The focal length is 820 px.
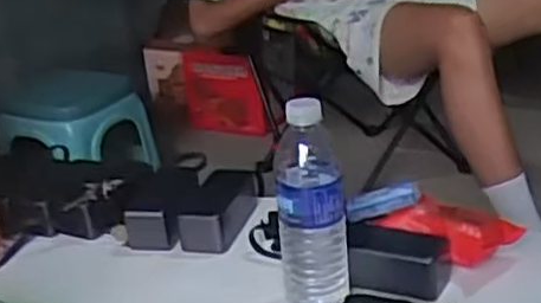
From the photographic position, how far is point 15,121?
194.2 cm

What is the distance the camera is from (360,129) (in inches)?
97.22

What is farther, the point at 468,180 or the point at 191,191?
the point at 468,180

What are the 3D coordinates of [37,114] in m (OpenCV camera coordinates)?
(-0.542, -0.086, 1.950)

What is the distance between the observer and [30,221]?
0.978m

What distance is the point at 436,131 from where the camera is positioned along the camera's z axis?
2.357 meters

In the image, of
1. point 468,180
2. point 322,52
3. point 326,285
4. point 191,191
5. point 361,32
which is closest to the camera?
point 326,285

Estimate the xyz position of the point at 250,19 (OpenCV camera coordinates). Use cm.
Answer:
(-5.2, -34.5, 216.2)

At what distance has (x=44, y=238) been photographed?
3.216 ft

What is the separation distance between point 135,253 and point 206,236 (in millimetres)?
84

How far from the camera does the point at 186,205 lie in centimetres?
104.0

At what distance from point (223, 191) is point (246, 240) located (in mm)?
141

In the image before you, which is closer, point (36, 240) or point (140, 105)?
point (36, 240)

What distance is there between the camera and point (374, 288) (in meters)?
0.801

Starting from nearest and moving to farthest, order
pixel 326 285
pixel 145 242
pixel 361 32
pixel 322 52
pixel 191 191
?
pixel 326 285
pixel 145 242
pixel 191 191
pixel 361 32
pixel 322 52

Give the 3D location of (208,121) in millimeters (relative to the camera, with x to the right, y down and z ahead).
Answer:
(-195, -96, 2627)

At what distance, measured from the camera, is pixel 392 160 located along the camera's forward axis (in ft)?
7.573

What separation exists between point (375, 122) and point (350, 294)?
1770 millimetres

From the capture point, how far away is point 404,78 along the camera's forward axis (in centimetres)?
188.6

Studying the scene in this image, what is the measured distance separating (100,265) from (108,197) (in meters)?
0.090

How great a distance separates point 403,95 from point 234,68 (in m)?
0.698

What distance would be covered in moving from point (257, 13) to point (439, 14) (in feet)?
1.926

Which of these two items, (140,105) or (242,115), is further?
(242,115)
